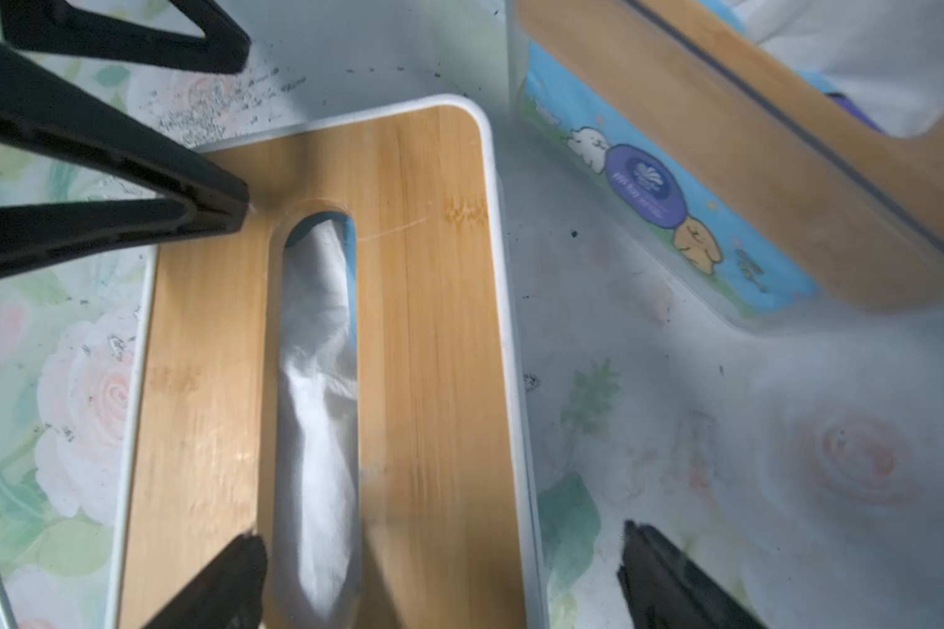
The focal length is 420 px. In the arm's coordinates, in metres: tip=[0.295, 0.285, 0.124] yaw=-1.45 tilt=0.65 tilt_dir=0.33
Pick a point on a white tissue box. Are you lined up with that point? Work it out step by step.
White tissue box: pixel (431, 373)
Spot straight below the gripper: (443, 529)
Offset right in the image ≈ -0.004 m
Offset up in the image ≈ 0.037 m
Image right, in the arm's axes = (cos(yaw), sin(yaw)) = (cos(-1.45), sin(-1.45)) = (0.121, -0.993)
Image up, in the arm's axes = (-sin(yaw), cos(yaw)) = (0.993, 0.121)
Move = offset right × image right + offset up × image up = -0.004 × (0.121, -0.993) + 0.037 × (0.993, 0.121) = (0.036, 0.008) m
Target = tip + move = (0.295, 0.285) + (0.036, 0.008) = (0.331, 0.293) m
Length of the move = √(0.036² + 0.008²) = 0.037 m
Lined up (within 0.02 m)? 0.037 ≥ 0.02, so no
